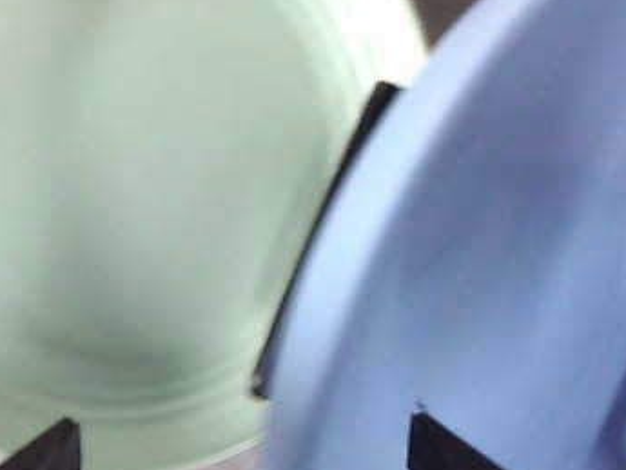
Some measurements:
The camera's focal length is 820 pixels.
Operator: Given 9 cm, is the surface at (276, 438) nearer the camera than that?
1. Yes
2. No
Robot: 2
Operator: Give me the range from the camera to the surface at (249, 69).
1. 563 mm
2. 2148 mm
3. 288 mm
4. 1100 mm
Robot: 3
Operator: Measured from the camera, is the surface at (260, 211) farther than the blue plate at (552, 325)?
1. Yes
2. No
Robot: 1
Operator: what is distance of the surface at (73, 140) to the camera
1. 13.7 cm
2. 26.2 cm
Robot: 2
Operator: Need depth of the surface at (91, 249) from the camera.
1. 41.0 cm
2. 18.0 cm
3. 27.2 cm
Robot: 3
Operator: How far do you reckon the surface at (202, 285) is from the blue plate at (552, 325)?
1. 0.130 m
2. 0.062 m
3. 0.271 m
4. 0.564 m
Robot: 1
